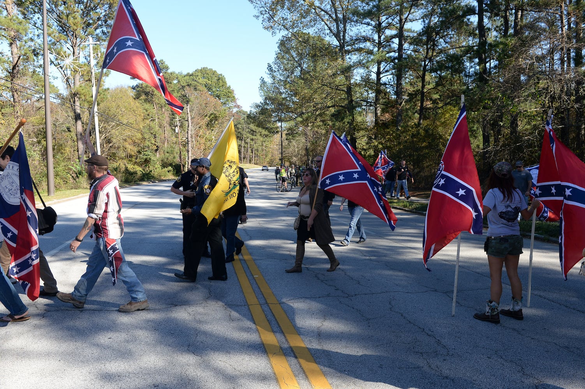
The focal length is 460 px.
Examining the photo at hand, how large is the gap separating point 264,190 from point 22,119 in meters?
27.2

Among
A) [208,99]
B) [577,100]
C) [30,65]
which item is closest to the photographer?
[577,100]

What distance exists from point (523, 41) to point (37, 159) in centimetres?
2859

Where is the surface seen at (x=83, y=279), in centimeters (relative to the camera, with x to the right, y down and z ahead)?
(-244, 99, 540)

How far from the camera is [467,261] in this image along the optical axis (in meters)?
8.45

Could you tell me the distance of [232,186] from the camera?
22.5 feet

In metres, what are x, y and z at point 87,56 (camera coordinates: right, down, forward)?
(-15.72, -10.56, 35.53)

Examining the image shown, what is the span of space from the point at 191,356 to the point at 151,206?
567 inches

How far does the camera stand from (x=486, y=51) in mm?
21047

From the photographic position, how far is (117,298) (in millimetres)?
5848

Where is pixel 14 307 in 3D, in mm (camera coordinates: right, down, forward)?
(-2892, 1172, 4816)

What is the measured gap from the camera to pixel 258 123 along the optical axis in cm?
4819

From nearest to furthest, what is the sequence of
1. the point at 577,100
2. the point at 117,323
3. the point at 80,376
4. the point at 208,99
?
the point at 80,376, the point at 117,323, the point at 577,100, the point at 208,99

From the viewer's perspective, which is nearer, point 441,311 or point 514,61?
point 441,311

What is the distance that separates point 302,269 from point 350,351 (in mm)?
3394

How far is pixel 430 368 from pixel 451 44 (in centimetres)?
2737

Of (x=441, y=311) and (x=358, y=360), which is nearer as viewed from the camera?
(x=358, y=360)

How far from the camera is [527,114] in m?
16.8

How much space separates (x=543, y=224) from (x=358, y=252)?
649 cm

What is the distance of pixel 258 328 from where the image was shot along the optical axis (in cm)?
487

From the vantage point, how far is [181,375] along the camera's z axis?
3771 millimetres

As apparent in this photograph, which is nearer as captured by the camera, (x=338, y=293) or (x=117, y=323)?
(x=117, y=323)

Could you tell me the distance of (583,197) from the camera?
4.95m
